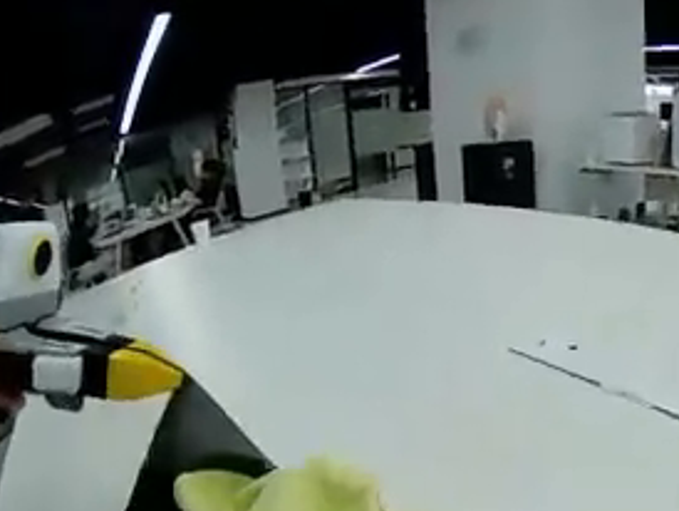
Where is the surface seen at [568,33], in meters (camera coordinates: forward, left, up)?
(2.528, -1.081, 1.297)

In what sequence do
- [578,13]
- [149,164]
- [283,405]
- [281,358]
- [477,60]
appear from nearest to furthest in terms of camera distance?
[283,405], [281,358], [578,13], [477,60], [149,164]

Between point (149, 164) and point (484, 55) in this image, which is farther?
point (149, 164)

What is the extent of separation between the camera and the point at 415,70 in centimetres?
350.8

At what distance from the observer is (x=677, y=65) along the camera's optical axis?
4921 millimetres

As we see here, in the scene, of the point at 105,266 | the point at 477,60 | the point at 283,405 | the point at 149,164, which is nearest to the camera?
the point at 283,405

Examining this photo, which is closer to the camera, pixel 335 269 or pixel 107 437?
pixel 107 437

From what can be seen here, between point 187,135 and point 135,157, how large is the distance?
0.631 meters

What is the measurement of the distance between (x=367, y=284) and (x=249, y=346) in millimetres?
234

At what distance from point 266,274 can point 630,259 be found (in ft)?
2.232

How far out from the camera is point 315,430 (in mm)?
426

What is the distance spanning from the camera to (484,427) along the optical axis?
0.370 metres

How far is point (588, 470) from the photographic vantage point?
292 mm

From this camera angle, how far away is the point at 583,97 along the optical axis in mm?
2614

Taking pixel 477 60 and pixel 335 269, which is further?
pixel 477 60

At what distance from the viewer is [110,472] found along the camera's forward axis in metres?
0.448

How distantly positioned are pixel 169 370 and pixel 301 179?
20.418 ft

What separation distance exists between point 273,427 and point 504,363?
0.223 m

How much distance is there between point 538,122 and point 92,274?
4229 mm

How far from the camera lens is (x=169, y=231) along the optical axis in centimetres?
522.5

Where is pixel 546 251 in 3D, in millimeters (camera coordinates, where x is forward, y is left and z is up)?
(848, -346, 14)

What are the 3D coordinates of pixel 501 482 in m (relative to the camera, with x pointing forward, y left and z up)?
(0.304, -0.103, -0.147)

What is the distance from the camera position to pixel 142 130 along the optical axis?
5.684 m
